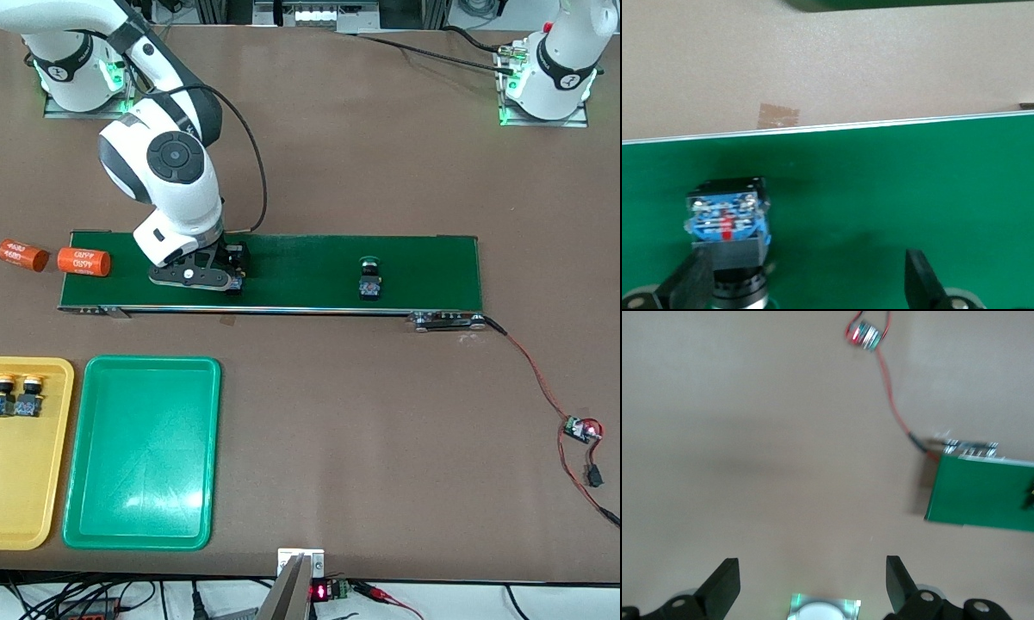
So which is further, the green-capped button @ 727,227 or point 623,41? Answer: point 623,41
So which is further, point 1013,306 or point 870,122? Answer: point 870,122
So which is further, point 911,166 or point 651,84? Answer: point 651,84
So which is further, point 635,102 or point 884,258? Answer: point 635,102
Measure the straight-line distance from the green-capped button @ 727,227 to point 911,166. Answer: 0.102 metres
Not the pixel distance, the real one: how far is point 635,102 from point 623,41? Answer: 0.044 metres
